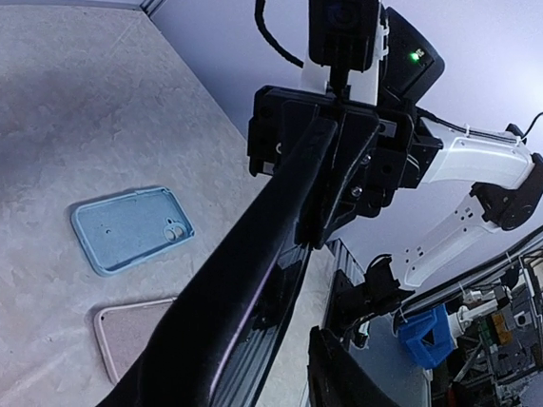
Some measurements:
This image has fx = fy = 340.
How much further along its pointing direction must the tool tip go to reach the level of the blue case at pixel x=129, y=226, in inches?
About 9.1 in.
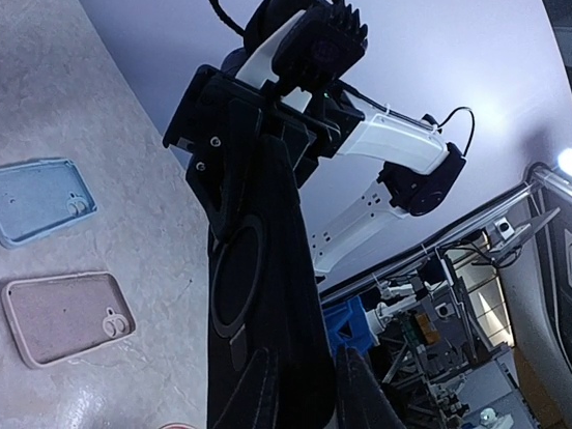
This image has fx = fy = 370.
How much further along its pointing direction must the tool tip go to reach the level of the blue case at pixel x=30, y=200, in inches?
About 7.7 in.
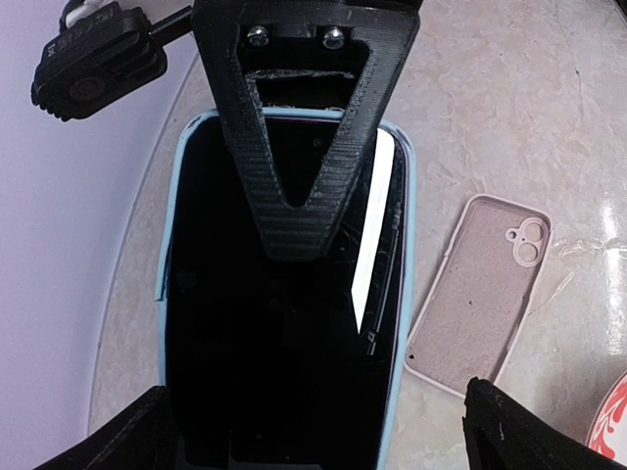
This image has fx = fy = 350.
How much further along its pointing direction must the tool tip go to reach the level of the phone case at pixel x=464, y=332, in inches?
About 4.5 in.
